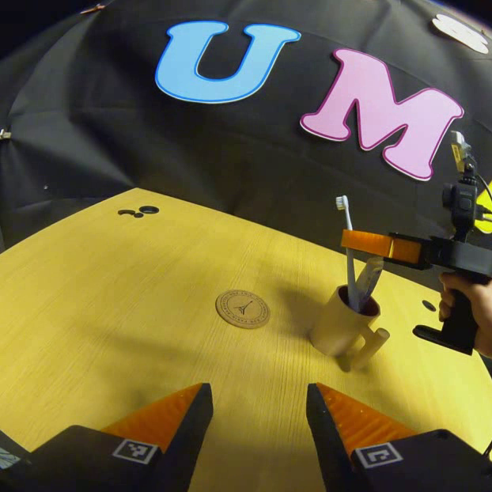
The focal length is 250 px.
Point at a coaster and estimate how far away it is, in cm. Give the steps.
Pixel: (242, 308)
Edge pixels: (215, 303), (270, 314)
Span in the image = √((270 − 215)² + (314 − 303)²) = 56 px
Real span ≈ 9.0 cm
Distance from the camera = focal length × real span ÷ span in the image = 250 × 9.0 ÷ 56 = 40.2 cm
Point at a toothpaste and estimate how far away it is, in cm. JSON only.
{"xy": [369, 272], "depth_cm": 31.6}
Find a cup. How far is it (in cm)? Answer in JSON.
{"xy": [339, 327], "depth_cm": 34.1}
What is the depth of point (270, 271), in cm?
52.1
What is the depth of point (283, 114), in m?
0.464
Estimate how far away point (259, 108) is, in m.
0.459
